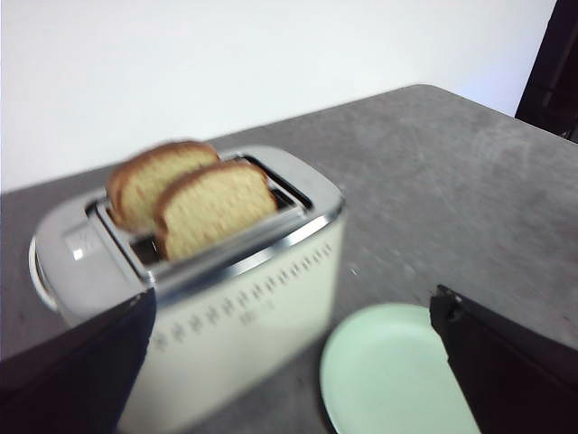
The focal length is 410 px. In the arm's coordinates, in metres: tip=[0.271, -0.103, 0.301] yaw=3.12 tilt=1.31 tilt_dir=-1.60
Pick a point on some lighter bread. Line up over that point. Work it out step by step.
Lighter bread: at (218, 208)
Going straight down, the gripper lands: below the picture
Error right in the picture ≈ -0.060 m
Error up in the picture ≈ 0.177 m
Picture right, in the arm's axes = (cos(yaw), sin(yaw)) = (cos(3.12), sin(3.12)) = (-1.000, 0.022)
Picture up, in the arm's axes = (-sin(yaw), cos(yaw)) = (-0.022, -1.000)
Move = error right × picture right + error up × picture up = -0.060 × (-1.000, 0.022) + 0.177 × (-0.022, -1.000) = (0.056, -0.178) m
Goal = tip + move = (0.271, -0.103) + (0.056, -0.178) = (0.327, -0.281) m
Distance to move = √(0.056² + (-0.178)²) = 0.187 m
Lined up already (within 0.02 m)? 0.187 ≥ 0.02, so no
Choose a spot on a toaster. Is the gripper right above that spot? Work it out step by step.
Toaster: at (194, 297)
Going straight down, the gripper lands: below the picture
Error right in the picture ≈ -0.068 m
Error up in the picture ≈ 0.111 m
Picture right, in the arm's axes = (cos(yaw), sin(yaw)) = (cos(3.12), sin(3.12)) = (-1.000, 0.022)
Picture up, in the arm's axes = (-sin(yaw), cos(yaw)) = (-0.022, -1.000)
Move = error right × picture right + error up × picture up = -0.068 × (-1.000, 0.022) + 0.111 × (-0.022, -1.000) = (0.066, -0.112) m
Goal = tip + move = (0.271, -0.103) + (0.066, -0.112) = (0.337, -0.215) m
Distance to move = √(0.066² + (-0.112)²) = 0.130 m
Lined up (within 0.02 m)? 0.130 ≥ 0.02, so no
